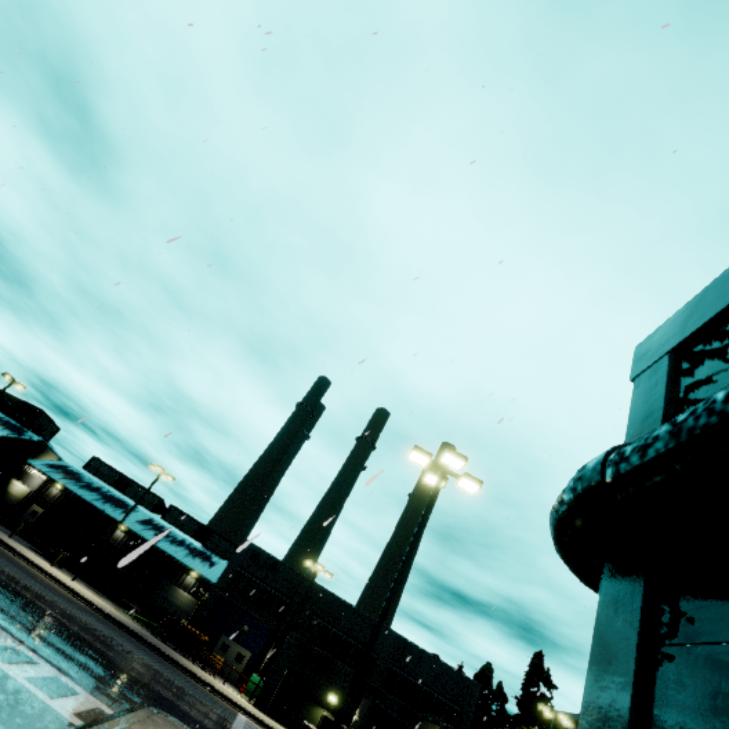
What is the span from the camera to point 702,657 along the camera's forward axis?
4753 mm

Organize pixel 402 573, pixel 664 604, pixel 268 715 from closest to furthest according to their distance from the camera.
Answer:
pixel 664 604, pixel 402 573, pixel 268 715

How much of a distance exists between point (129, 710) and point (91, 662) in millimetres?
3934

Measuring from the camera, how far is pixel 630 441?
7953mm

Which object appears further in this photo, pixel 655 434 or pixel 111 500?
pixel 111 500

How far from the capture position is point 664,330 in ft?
28.9

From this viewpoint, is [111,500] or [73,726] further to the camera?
[111,500]

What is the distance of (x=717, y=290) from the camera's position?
7.80m

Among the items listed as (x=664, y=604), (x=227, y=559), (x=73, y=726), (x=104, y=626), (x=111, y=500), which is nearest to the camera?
(x=664, y=604)

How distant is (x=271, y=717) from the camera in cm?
2878

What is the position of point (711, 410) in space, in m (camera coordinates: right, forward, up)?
(3.38, 4.53, -0.47)

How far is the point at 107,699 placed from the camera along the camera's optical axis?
464 inches

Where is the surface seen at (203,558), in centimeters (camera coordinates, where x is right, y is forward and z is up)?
(-1705, 4486, -2050)

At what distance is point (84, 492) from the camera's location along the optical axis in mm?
44028

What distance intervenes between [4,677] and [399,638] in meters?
37.7

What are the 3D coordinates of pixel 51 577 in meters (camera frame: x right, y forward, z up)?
(-20.26, 26.94, -13.84)

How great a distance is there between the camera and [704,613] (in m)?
5.01

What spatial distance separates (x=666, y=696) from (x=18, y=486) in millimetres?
57710

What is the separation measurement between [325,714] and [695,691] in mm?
31748

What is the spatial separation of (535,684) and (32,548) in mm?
43798

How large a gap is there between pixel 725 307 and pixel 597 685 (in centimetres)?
588

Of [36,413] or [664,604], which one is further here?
[36,413]

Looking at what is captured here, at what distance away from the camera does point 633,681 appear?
5.12 meters
